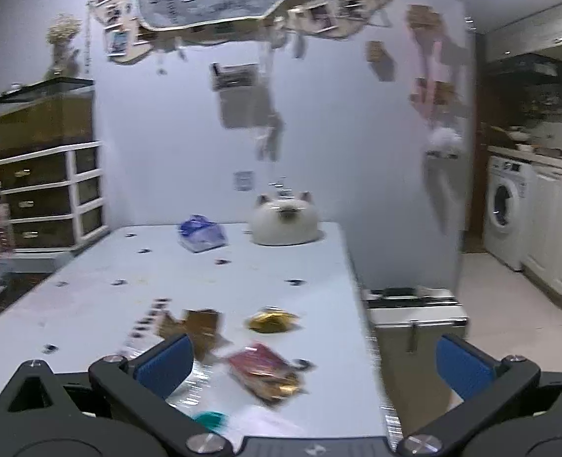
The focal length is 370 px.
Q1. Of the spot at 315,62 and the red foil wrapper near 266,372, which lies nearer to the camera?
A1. That's the red foil wrapper near 266,372.

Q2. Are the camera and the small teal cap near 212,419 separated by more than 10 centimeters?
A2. yes

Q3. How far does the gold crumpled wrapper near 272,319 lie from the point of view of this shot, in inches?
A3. Close to 20.8 inches.

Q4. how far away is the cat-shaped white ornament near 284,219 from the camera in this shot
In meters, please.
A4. 0.885 meters from the camera.

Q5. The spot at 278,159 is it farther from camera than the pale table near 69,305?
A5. yes

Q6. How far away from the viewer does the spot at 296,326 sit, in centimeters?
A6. Close to 54.2 centimeters.

